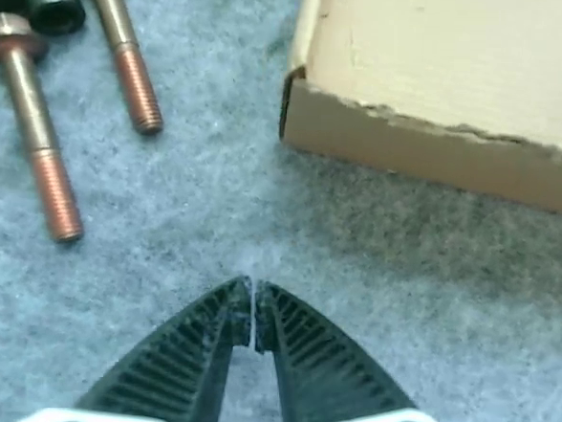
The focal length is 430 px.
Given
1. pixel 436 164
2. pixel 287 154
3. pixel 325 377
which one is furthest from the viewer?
pixel 287 154

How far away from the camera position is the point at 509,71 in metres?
0.15

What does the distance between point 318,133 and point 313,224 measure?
0.107 ft

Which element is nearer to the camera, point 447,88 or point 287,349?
point 287,349

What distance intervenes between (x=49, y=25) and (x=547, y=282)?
7.44 inches

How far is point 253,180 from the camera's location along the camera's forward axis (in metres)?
0.14

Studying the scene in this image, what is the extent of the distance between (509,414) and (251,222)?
103 mm

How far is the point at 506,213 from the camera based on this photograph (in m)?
0.15

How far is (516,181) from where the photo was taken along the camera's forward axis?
0.414 feet

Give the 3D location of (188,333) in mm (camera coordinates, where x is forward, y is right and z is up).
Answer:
(103, -22, -29)

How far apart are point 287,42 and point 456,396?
13.2 cm

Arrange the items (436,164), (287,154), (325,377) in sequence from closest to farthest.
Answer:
(325,377)
(436,164)
(287,154)

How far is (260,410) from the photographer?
0.13m

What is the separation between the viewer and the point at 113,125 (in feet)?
0.48

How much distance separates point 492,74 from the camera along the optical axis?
0.15 meters

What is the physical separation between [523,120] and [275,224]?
9.5 cm

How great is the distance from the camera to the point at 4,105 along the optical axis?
0.14 metres

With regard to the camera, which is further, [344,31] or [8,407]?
[344,31]

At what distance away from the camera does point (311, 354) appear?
0.320ft

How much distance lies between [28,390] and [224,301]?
6.9 cm

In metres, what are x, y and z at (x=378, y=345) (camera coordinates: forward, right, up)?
(0.139, 0.032, -0.043)

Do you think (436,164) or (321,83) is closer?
(436,164)

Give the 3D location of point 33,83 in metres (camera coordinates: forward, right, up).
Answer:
(0.138, -0.079, 0.041)
